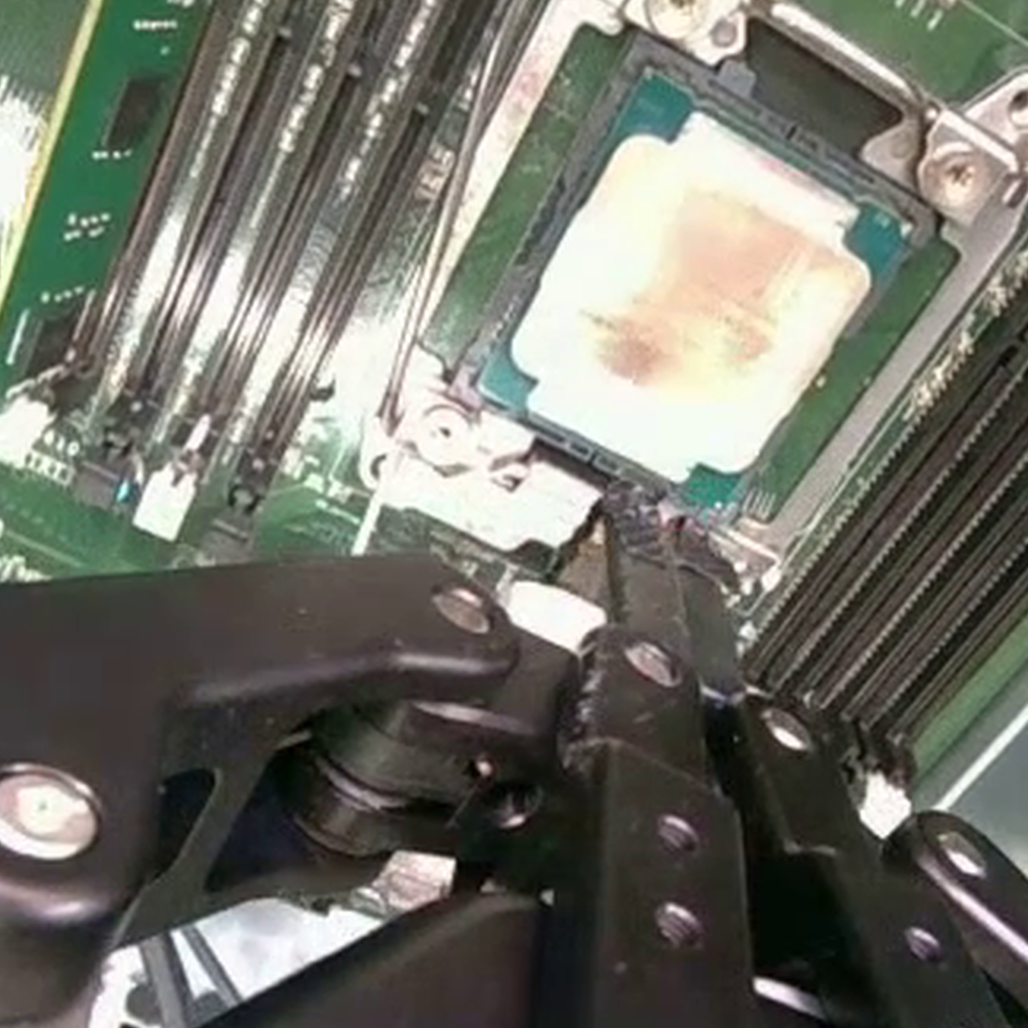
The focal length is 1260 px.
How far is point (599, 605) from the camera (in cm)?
14.8
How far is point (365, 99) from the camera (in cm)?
17.4
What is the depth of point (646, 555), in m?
0.153
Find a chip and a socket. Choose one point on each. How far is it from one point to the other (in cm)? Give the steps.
Chip: pixel (700, 286), depth ~ 18.3 cm
Socket: pixel (795, 115), depth ~ 17.6 cm
Gap in the image plane ~ 2.6 cm
Depth gap = 18.3 - 17.6 = 0.7 cm
Straight-line distance = sqrt(gap in the image plane**2 + depth gap**2) = sqrt(2.6**2 + 0.7**2) = 2.7 cm
